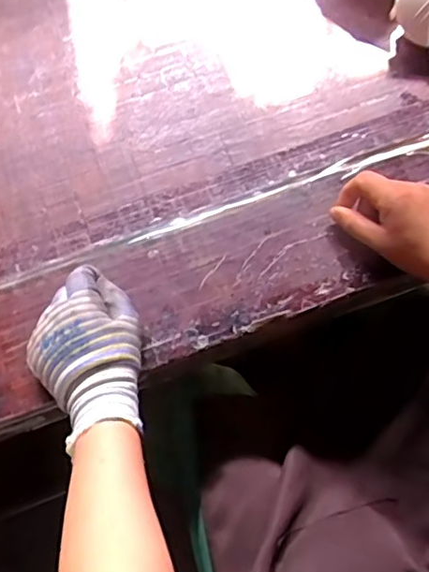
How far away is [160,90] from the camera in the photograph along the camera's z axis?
60.5cm

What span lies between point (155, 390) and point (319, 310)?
0.190m

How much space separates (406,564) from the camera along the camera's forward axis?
0.533 meters

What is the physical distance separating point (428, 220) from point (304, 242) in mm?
113

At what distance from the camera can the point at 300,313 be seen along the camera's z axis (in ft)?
1.707

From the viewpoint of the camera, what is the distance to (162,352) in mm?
509

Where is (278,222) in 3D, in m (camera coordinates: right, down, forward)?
(0.062, -0.062, 0.551)

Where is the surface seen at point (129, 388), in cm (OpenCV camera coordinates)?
(-6.9, 8.3, 46.6)

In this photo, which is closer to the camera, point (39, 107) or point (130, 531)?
point (130, 531)

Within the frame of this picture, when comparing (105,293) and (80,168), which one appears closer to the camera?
(105,293)

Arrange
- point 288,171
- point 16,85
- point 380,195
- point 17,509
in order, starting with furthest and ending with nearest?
point 17,509 > point 16,85 > point 288,171 > point 380,195

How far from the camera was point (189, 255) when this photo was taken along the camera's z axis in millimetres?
544

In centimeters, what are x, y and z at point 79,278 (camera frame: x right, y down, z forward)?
(-11.5, -0.7, 48.3)

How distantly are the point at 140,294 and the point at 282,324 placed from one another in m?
0.134

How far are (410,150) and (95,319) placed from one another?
1.147 feet

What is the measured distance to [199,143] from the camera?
58.7 centimetres

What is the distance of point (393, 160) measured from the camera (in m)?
0.565

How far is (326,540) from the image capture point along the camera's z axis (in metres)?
0.531

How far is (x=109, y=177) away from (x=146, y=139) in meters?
0.057

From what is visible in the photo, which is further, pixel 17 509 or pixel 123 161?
pixel 17 509

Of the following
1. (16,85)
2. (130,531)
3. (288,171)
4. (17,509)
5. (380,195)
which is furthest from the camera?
(17,509)

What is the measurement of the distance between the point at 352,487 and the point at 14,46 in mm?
600

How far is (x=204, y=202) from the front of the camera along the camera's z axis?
0.562 metres
